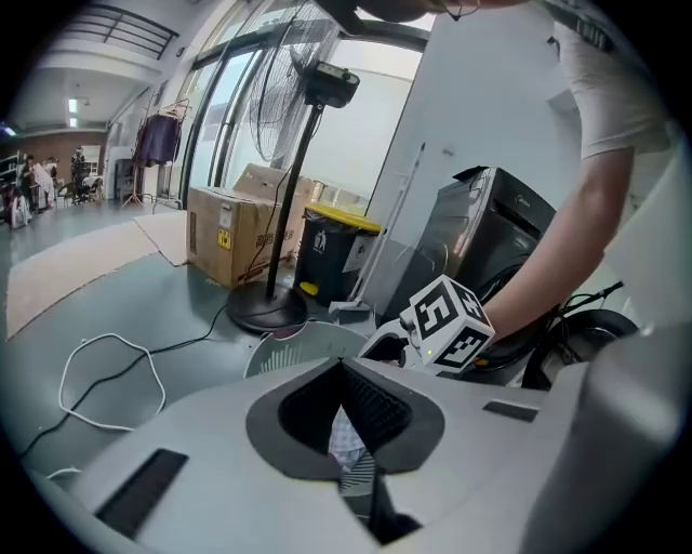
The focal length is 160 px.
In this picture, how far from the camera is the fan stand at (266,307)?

Around 0.685 metres.

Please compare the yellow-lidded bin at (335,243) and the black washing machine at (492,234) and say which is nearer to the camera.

The black washing machine.

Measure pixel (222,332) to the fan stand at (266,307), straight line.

Around 0.212 metres.

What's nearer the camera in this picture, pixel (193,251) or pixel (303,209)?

Pixel (193,251).

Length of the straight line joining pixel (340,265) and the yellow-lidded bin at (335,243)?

Around 0.112 metres.

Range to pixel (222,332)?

Around 0.535 metres.

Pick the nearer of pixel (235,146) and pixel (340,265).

Pixel (340,265).

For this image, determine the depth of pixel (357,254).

Around 0.859 metres.

